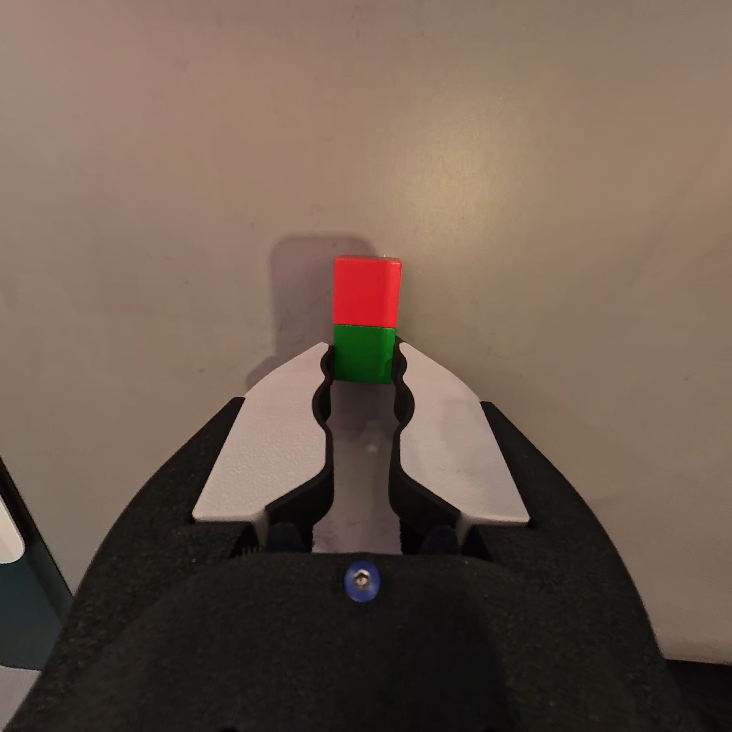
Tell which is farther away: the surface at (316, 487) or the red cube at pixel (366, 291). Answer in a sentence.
Of the two, the surface at (316, 487) and the red cube at pixel (366, 291), the farther is the red cube at pixel (366, 291).

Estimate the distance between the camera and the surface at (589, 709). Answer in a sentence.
The surface at (589, 709) sits 38 millimeters from the camera.

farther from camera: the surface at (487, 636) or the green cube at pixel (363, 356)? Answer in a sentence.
Comparing the green cube at pixel (363, 356) and the surface at (487, 636), the more distant object is the green cube at pixel (363, 356).

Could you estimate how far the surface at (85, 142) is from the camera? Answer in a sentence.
From where the picture was taken, the surface at (85, 142) is about 126 millimeters away.

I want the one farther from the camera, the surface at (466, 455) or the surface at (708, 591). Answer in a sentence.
Depth comparison of the surface at (466, 455) and the surface at (708, 591): the farther is the surface at (708, 591).

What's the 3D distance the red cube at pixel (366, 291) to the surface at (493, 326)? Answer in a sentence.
The distance from the red cube at pixel (366, 291) to the surface at (493, 326) is 67 millimeters.

